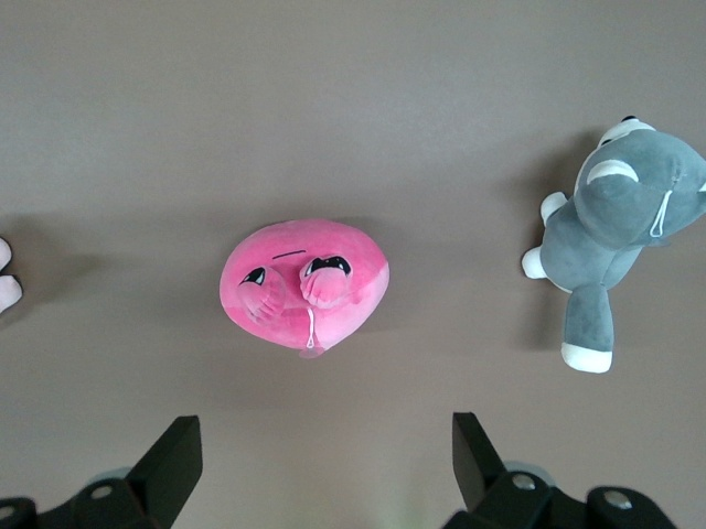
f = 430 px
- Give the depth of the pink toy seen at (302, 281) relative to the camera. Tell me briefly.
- Around 15.0 in.
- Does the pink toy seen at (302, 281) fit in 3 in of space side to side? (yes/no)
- no
